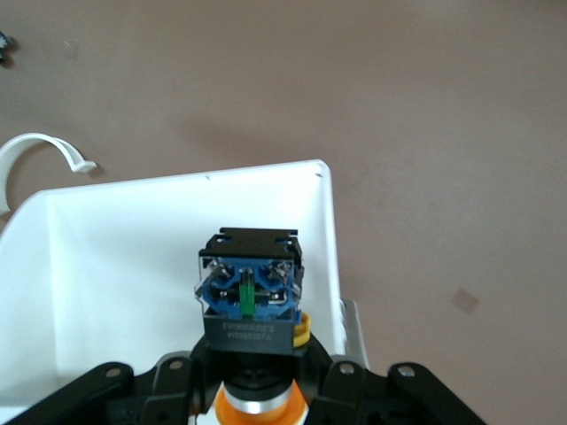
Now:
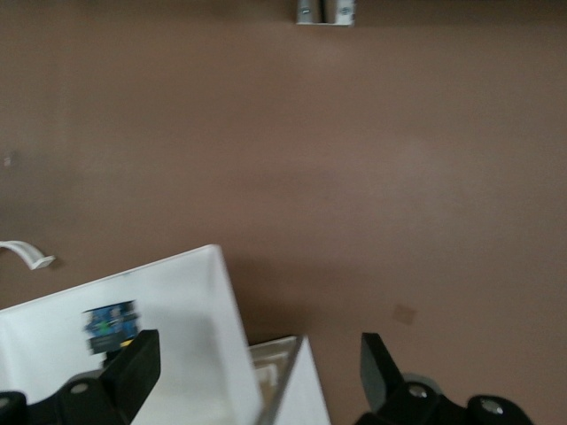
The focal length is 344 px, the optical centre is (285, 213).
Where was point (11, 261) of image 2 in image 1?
[50, 158]
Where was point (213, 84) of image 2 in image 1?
[311, 11]
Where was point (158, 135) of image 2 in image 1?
[237, 55]
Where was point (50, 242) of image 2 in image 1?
[92, 146]
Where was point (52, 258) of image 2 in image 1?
[94, 164]
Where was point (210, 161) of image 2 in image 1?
[289, 94]
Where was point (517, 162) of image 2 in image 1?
out of view
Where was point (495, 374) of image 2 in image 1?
[553, 387]
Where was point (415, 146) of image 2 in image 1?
[522, 124]
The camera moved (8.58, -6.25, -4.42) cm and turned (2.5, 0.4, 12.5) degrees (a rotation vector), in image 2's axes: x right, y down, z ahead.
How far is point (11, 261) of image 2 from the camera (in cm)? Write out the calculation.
Match in image 1: (50, 158)
Lens distortion: small
Without the rotation = (50, 158) rotated by (-2.5, -0.4, -12.5) degrees = (42, 225)
Parallax in y = 225 − 261 = -36 px
Pixels from centre = 225 − 213 = 12 px
Depth = (focal length × move down − pixels from centre × move ahead) / parallax = (344 × (-6.25) − 12 × (-4.42)) / (-36) = (-2150 − (-53.04)) / (-36) = -2096.96 / (-36) = 58.2 cm
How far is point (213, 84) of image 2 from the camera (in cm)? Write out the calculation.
Match in image 1: (311, 11)
Lens distortion: small
Without the rotation = (311, 11) rotated by (-2.5, -0.4, -12.5) degrees = (266, 30)
Parallax in y = 30 − 84 = -54 px
Pixels from centre = 30 − 213 = -183 px
Depth = (focal length × move down − pixels from centre × move ahead) / parallax = (344 × (-6.25) − (-183) × (-4.42)) / (-54) = (-2150 − 808.86) / (-54) = -2958.86 / (-54) = 54.8 cm
